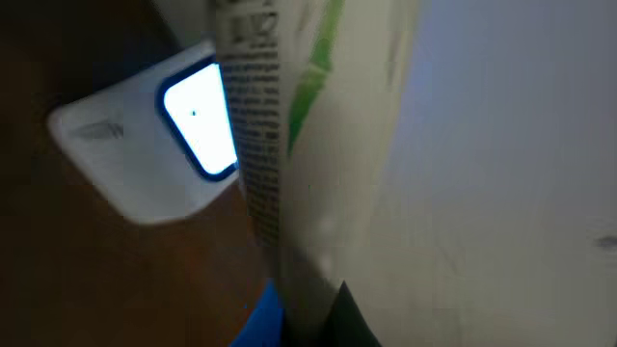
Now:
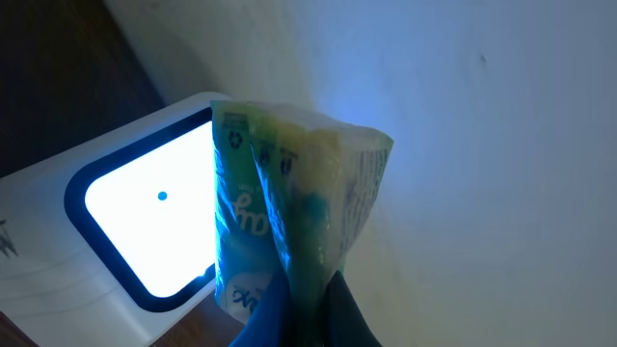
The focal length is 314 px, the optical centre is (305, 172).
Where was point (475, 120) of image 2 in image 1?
[417, 55]
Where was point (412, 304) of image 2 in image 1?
[373, 203]
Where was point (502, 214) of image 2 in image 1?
[435, 124]
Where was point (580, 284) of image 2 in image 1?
[483, 172]
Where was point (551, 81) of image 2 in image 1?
[464, 27]
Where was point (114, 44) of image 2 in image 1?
out of view
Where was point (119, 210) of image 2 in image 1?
[182, 111]
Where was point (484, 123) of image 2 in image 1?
[423, 57]
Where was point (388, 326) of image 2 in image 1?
[355, 224]
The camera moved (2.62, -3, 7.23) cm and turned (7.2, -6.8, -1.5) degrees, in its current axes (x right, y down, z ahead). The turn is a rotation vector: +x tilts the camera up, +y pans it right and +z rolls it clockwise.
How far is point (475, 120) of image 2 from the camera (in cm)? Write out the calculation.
In image 1: (417, 55)
Lens distortion: small
Without the rotation = (417, 55) rotated by (-7.2, 6.8, 1.5) degrees = (458, 97)
Disparity in y = 97 - 120 = -23 px
Pixels from centre = 97 - 172 = -75 px
Depth = (focal length · move down - pixels from centre · move ahead) / disparity = (314 · (-3) - (-75) · 7.23) / (-23) = (-942 - (-542.25)) / (-23) = -399.75 / (-23) = 17.4 cm
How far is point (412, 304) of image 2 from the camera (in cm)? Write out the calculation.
In image 1: (373, 203)
Lens distortion: small
Without the rotation = (373, 203) rotated by (-7.2, 6.8, 1.5) degrees = (414, 248)
Disparity in y = 248 - 304 = -56 px
Pixels from centre = 248 - 172 = 76 px
Depth = (focal length · move down - pixels from centre · move ahead) / disparity = (314 · (-3) - 76 · 7.23) / (-56) = (-942 - 549.48) / (-56) = -1491.48 / (-56) = 26.6 cm
